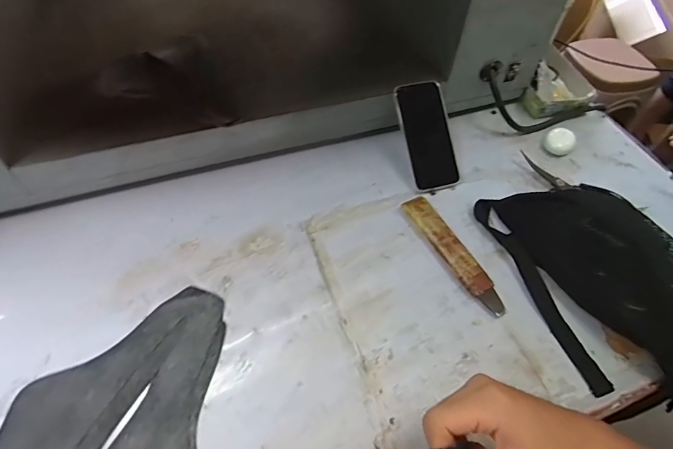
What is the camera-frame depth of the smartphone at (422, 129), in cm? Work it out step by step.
Edge pixels: (415, 83), (439, 188)
Real span parallel to the image plane ≈ 16.4 cm
Span in pixels = sqrt((439 - 415)^2 + (188 - 83)^2) = 108 px
Focal length ≈ 420 px
Distance = focal length * real span / span in pixels = 420 * 16.4 / 108 = 63.8 cm
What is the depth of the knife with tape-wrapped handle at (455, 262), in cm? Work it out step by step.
Edge pixels: (410, 200), (502, 315)
Real span parallel to the image plane ≈ 19.5 cm
Span in pixels = sqrt((502 - 410)^2 + (315 - 200)^2) = 147 px
Distance = focal length * real span / span in pixels = 420 * 19.5 / 147 = 55.7 cm
